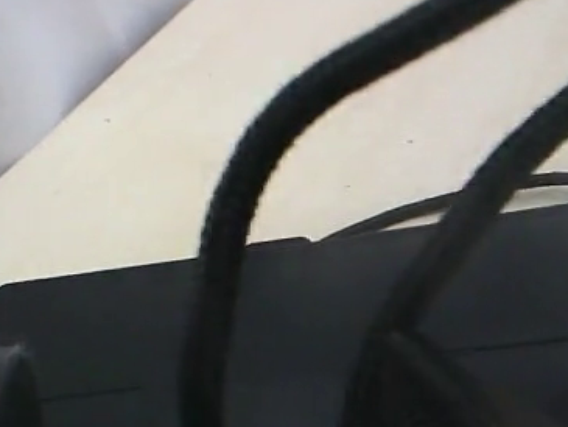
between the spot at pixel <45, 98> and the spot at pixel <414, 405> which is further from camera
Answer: The spot at pixel <45, 98>.
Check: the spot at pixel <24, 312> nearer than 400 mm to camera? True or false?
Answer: True.
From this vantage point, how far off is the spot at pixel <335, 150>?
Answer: 450 mm.
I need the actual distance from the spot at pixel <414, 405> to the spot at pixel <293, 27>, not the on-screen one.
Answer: 457 mm.
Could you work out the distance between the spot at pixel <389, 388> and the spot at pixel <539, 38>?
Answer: 412 mm.
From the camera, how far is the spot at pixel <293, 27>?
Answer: 532 mm.
